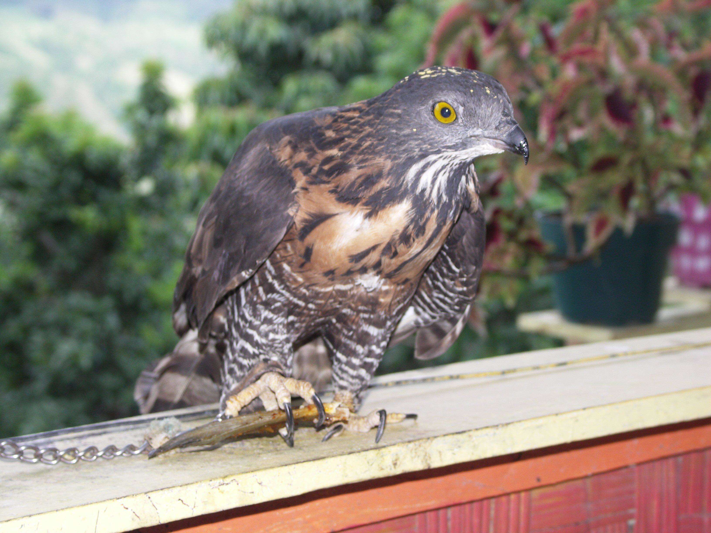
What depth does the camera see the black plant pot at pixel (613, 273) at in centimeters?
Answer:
123.7
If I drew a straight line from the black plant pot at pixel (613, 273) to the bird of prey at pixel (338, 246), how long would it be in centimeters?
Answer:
63.0
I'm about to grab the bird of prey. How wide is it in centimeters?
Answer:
19.9
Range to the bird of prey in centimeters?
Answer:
69.3
